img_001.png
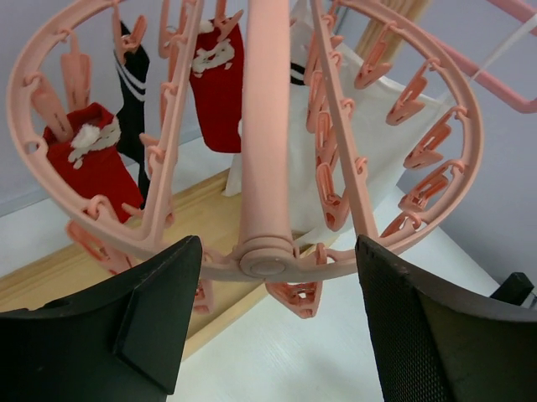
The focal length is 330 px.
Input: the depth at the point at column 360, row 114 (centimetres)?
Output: approximately 40.4 centimeters
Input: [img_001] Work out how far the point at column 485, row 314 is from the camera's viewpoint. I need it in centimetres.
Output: approximately 6.3 centimeters
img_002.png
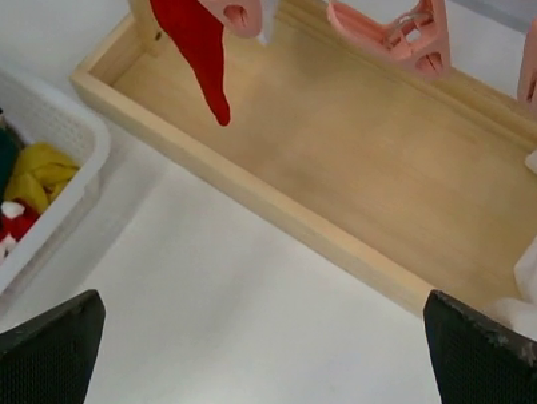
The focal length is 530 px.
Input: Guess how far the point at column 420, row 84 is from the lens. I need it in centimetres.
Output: approximately 58.5 centimeters
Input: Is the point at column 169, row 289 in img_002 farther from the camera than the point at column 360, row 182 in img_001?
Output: yep
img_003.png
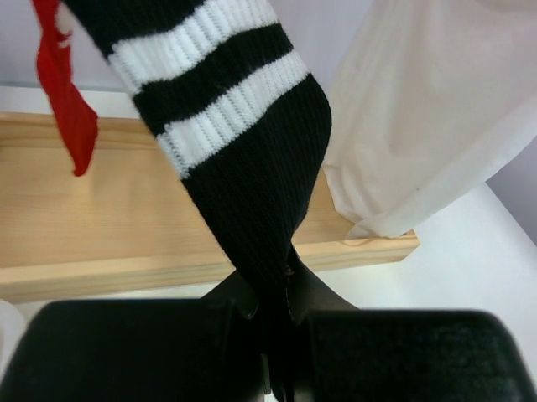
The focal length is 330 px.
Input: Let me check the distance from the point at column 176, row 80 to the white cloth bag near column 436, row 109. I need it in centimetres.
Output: approximately 35.6 centimeters
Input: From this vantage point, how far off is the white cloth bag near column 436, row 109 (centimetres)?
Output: approximately 35.3 centimeters
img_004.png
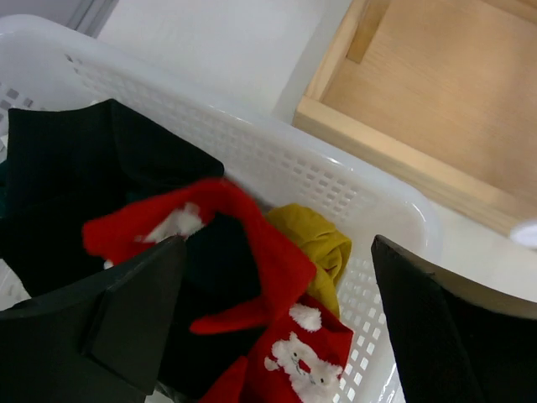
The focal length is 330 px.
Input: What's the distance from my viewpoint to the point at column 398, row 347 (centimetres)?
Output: approximately 11.7 centimeters
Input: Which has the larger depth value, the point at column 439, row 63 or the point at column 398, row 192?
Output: the point at column 439, row 63
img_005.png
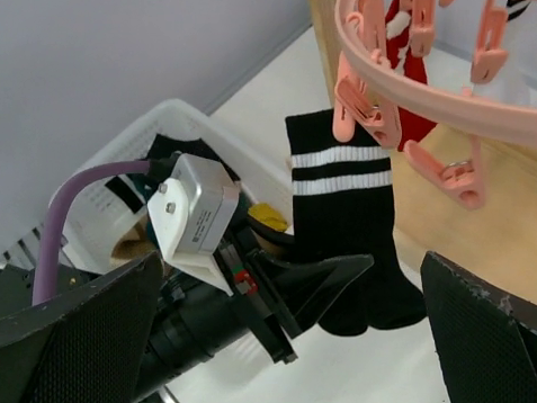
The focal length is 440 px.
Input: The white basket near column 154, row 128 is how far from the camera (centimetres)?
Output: approximately 72.9 centimeters
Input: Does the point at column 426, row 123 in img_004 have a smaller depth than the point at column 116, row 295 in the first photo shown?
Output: nope
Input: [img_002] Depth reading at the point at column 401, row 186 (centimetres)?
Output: approximately 55.0 centimeters
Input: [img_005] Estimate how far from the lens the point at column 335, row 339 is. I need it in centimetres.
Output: approximately 56.6 centimeters
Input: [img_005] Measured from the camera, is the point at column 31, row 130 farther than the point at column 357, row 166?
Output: yep
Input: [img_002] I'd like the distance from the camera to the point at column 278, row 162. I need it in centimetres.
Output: approximately 56.5 centimeters
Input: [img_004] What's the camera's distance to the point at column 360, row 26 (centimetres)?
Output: approximately 28.4 centimeters
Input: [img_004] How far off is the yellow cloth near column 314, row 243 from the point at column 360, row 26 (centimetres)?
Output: approximately 19.3 centimeters
